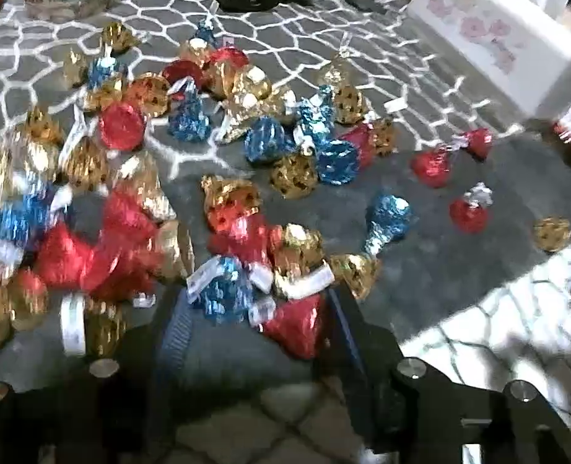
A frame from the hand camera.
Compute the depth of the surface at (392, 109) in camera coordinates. 23.0 cm
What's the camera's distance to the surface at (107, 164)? 14.1 cm
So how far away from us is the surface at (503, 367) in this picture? 14.0 cm
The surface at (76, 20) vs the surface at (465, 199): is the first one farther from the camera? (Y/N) Y
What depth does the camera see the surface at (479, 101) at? 27.0 cm
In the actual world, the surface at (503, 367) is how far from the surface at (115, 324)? 15.2 cm
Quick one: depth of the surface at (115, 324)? 10.5 cm
